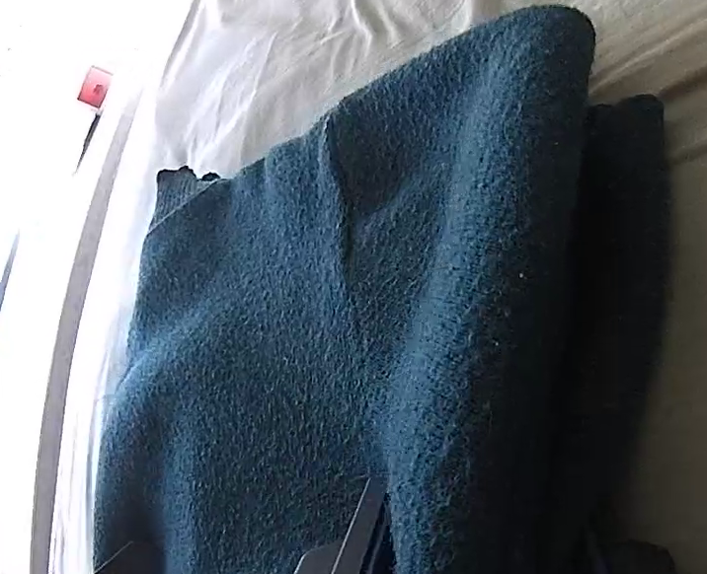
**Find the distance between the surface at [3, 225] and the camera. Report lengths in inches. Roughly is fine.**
86 in

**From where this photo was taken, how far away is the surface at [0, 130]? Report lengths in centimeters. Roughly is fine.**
210 cm

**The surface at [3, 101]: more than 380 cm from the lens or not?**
nope

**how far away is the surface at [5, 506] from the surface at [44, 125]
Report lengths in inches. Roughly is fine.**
56 in

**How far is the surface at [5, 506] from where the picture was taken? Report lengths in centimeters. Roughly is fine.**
169 cm

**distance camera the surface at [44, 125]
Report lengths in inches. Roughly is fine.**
86 in

